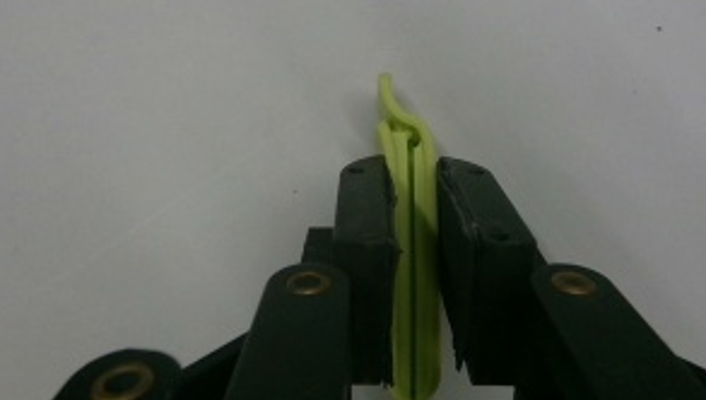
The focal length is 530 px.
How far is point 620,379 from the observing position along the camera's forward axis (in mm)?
52

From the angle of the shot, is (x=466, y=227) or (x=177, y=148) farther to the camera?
(x=177, y=148)

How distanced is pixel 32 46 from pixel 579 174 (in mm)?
133

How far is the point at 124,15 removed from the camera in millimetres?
128

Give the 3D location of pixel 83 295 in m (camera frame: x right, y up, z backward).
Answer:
(-0.057, -0.020, -0.113)

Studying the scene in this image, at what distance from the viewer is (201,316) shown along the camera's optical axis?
111mm

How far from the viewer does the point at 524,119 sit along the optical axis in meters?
0.119

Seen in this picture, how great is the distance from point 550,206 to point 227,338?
7.4 centimetres

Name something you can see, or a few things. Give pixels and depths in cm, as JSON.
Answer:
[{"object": "yellow-green clip", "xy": [410, 244], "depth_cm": 9.1}]

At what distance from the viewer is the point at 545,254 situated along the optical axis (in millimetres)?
111

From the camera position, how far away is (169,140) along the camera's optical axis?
12.0 centimetres

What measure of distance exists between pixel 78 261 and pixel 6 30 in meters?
0.063

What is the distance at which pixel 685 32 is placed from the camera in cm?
12.2

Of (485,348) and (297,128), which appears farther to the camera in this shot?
(297,128)

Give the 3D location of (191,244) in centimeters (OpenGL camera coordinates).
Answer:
(-3.5, -0.9, -11.5)

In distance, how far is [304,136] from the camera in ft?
0.392

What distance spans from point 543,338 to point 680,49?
0.316 feet
